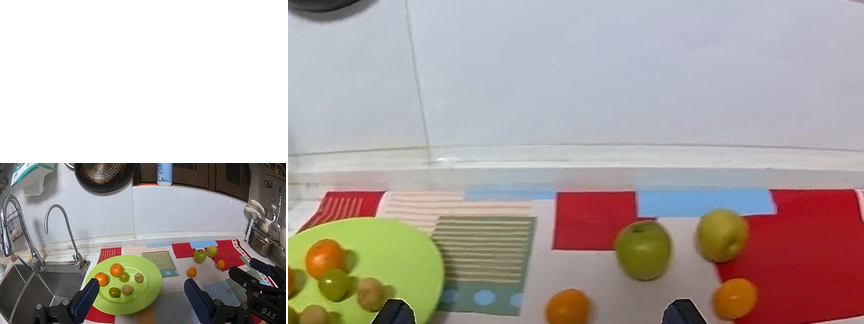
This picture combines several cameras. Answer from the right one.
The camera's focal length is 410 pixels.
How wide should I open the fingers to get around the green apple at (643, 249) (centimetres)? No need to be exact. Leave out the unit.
5
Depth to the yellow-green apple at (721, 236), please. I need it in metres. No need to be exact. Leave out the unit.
0.33
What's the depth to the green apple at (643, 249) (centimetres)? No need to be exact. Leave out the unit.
32
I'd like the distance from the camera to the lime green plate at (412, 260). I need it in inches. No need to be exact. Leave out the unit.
14
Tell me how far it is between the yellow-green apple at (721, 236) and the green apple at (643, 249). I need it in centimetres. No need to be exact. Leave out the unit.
8
